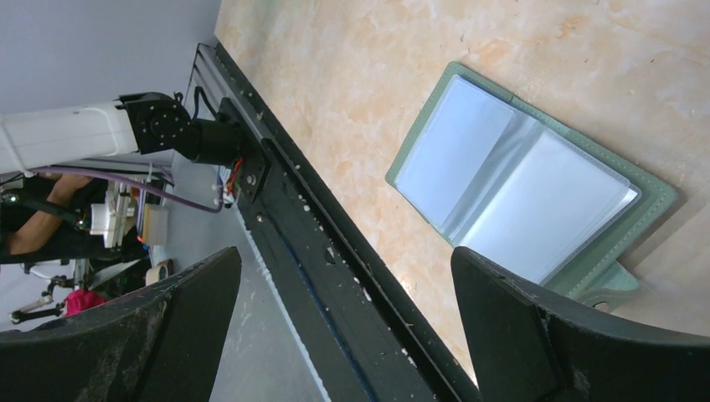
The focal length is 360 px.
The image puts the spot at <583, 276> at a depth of 17.9 cm.
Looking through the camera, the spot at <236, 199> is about 53.6 cm away.
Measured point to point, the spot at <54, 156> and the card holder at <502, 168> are 44.1 cm apart.
